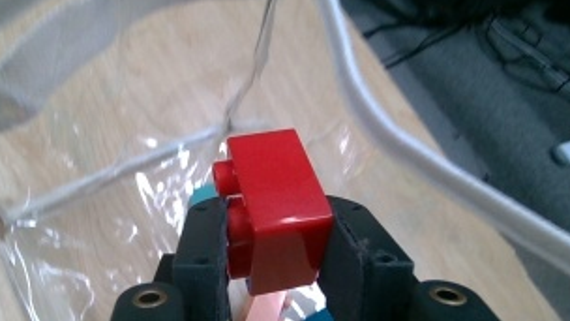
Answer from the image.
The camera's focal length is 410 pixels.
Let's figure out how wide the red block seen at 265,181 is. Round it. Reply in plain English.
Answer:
Something like 2 cm.
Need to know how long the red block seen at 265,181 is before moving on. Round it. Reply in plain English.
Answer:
Around 4 cm long.
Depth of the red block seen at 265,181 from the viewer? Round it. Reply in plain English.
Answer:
It's roughly 10 cm from the lens.
